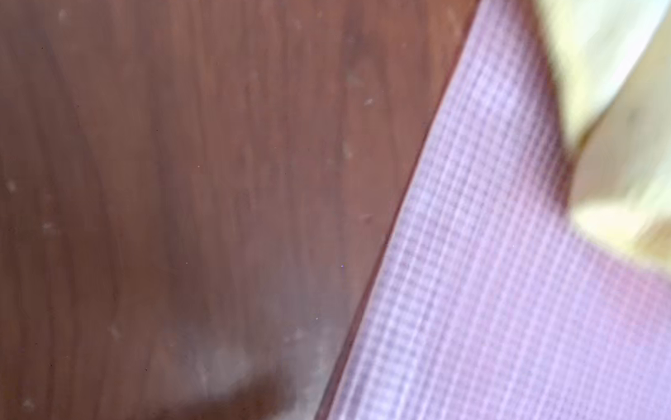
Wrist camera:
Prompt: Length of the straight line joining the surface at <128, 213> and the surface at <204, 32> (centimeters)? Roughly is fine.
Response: 3 centimeters.

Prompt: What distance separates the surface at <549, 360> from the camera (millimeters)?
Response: 150 millimeters.

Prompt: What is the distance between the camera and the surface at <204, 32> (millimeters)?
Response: 101 millimeters.

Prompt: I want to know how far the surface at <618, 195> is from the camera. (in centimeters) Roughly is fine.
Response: 13 centimeters.

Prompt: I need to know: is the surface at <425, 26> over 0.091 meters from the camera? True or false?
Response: True.

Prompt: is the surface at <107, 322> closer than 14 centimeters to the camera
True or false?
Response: True.

